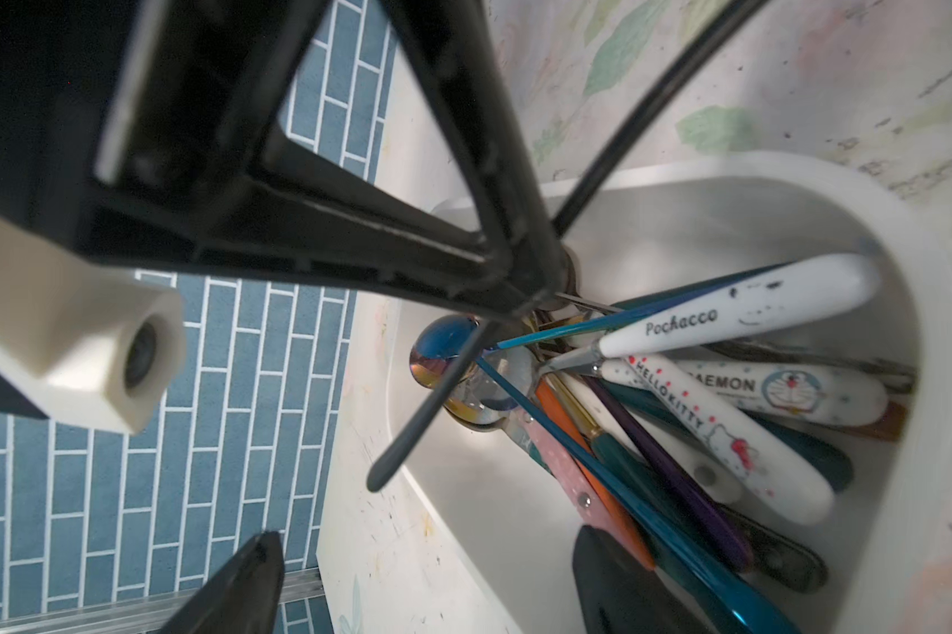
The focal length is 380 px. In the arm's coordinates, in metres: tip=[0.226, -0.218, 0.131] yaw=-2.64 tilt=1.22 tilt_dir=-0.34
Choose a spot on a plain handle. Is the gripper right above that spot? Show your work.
Plain handle: pixel (694, 489)
Spot straight below the gripper: (651, 506)
Gap right in the image ≈ 0.012 m
Gap up in the image ≈ 0.006 m
Image right, in the arm's axes = (cos(yaw), sin(yaw)) = (cos(-2.64), sin(-2.64)) = (-0.877, -0.481)
Image up, in the arm's axes = (-sin(yaw), cos(yaw)) = (0.481, -0.877)
Move = gap right · image right + gap up · image up = 0.012 · (-0.877, -0.481) + 0.006 · (0.481, -0.877) = (-0.008, -0.011) m
Goal = tip + move = (0.226, -0.218) + (-0.008, -0.011) = (0.218, -0.229) m
Length of the move = √((-0.008)² + (-0.011)²) = 0.014 m
Lined up (within 0.02 m)? 0.014 < 0.02, so yes
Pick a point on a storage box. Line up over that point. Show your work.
Storage box: pixel (774, 166)
Spot straight below the gripper: (651, 506)
Gap right in the image ≈ 0.067 m
Gap up in the image ≈ 0.078 m
Image right, in the arm's axes = (cos(yaw), sin(yaw)) = (cos(-2.64), sin(-2.64)) = (-0.877, -0.481)
Image up, in the arm's axes = (-sin(yaw), cos(yaw)) = (0.481, -0.877)
Move = gap right · image right + gap up · image up = 0.067 · (-0.877, -0.481) + 0.078 · (0.481, -0.877) = (-0.021, -0.101) m
Goal = tip + move = (0.226, -0.218) + (-0.021, -0.101) = (0.205, -0.319) m
Length of the move = √((-0.021)² + (-0.101)²) = 0.103 m
Lined up already (within 0.02 m)? 0.103 ≥ 0.02, so no
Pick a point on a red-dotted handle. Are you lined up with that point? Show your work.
Red-dotted handle: pixel (716, 427)
Spot straight below the gripper: (651, 506)
Gap right in the image ≈ 0.032 m
Gap up in the image ≈ 0.023 m
Image right, in the arm's axes = (cos(yaw), sin(yaw)) = (cos(-2.64), sin(-2.64)) = (-0.877, -0.481)
Image up, in the arm's axes = (-sin(yaw), cos(yaw)) = (0.481, -0.877)
Move = gap right · image right + gap up · image up = 0.032 · (-0.877, -0.481) + 0.023 · (0.481, -0.877) = (-0.017, -0.036) m
Goal = tip + move = (0.226, -0.218) + (-0.017, -0.036) = (0.209, -0.254) m
Length of the move = √((-0.017)² + (-0.036)²) = 0.040 m
Lined up (within 0.02 m)? 0.040 ≥ 0.02, so no
